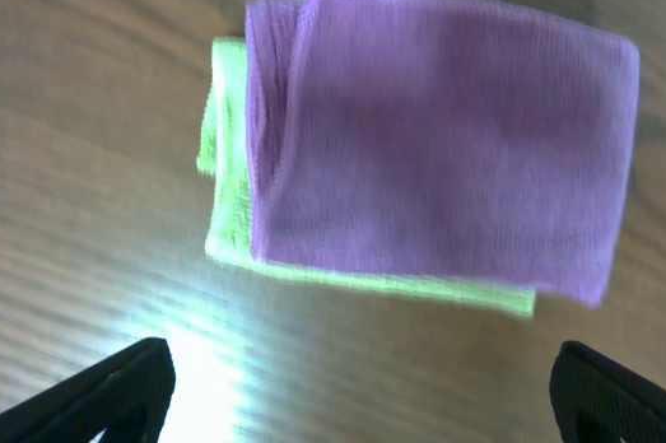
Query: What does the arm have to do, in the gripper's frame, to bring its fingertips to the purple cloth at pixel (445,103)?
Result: Right 3.3 centimetres; up 4.1 centimetres; forward 8.6 centimetres
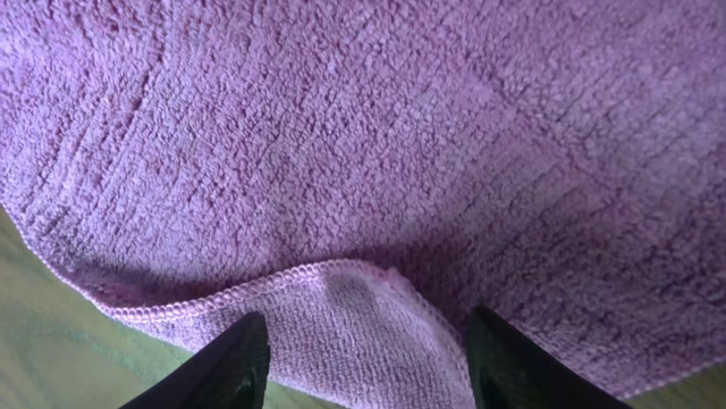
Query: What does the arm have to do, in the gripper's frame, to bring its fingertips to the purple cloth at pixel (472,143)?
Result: Right 3.1 centimetres; up 4.4 centimetres; forward 2.7 centimetres
